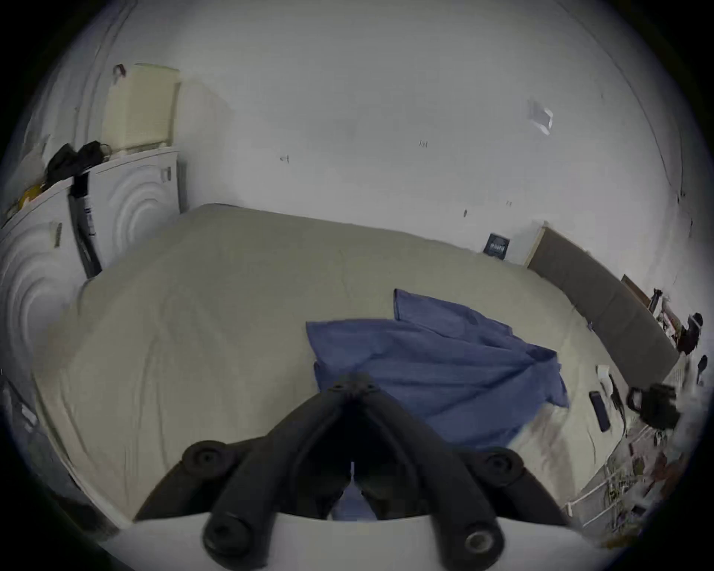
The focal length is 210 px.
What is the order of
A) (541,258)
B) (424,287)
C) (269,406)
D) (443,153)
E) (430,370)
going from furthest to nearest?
(541,258), (443,153), (424,287), (430,370), (269,406)

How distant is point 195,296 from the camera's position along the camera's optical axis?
0.383 meters

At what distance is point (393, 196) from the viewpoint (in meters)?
0.972

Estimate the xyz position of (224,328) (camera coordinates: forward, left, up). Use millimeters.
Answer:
(340, 248, -79)

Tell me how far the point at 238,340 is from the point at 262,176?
2.955 ft

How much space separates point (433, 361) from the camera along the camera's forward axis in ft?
1.199

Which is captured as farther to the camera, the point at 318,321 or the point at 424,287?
the point at 424,287

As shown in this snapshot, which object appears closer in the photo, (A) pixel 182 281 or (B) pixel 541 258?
(A) pixel 182 281

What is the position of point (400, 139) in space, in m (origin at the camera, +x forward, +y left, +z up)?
(0.814, -0.201, 0.684)

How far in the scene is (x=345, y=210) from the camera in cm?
101.1

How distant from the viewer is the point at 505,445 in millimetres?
227

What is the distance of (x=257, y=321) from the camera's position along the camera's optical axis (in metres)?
0.375

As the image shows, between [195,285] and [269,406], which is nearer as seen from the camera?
[269,406]

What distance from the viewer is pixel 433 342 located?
39.5cm

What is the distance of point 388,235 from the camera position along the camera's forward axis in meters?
0.939

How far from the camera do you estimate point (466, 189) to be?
3.076 ft

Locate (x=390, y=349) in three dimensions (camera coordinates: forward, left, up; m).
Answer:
(0.375, -0.061, -0.117)

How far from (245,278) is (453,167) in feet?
3.387

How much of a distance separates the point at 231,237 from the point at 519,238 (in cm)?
155.2

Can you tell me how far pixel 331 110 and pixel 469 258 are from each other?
0.952m

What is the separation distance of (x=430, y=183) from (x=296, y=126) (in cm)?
70.0

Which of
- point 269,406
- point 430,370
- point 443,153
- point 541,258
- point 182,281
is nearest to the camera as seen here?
point 269,406

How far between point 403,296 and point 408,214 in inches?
25.66
